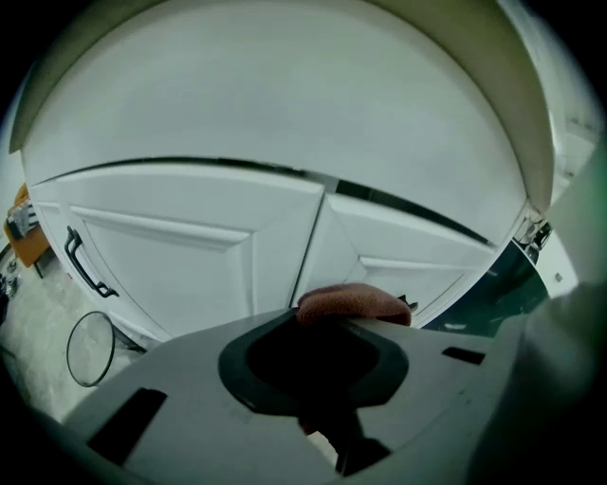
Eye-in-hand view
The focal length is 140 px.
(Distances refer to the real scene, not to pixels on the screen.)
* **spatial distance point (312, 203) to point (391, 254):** 0.07 m.
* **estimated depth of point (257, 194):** 0.06 m.
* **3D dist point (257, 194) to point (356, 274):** 0.09 m.
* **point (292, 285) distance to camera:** 0.10 m.
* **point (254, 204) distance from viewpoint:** 0.07 m.
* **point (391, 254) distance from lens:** 0.09 m.
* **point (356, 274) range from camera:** 0.10 m.
